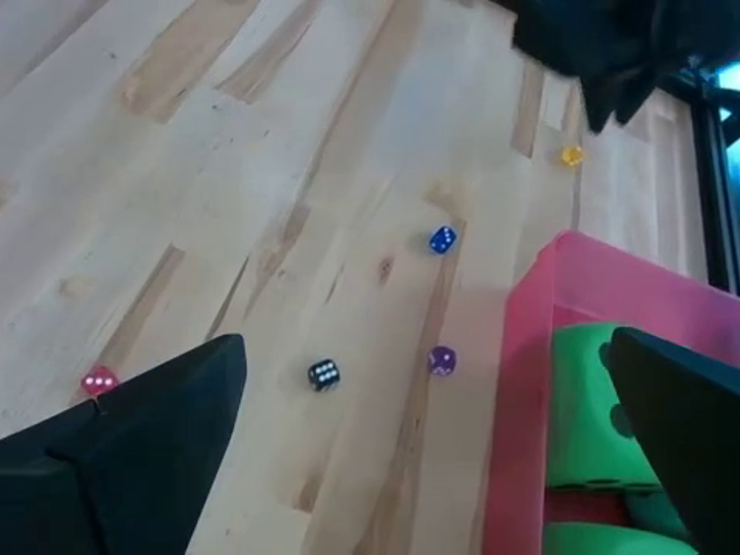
Question: If the red die at (94, 376) and the purple die at (441, 355) were packed in a box in reverse order from how the photo shows them, which side would the purple die at (441, 355) be on, left or right?
Answer: left

Question: Scanning the photo from the right edge inward, does the black die at (324, 372) show up earlier than the purple die at (441, 355)?
Answer: no

Question: If the black die at (324, 372) were pushed directly away from the red die at (94, 376), would it move to the right or left in the image?
Answer: right

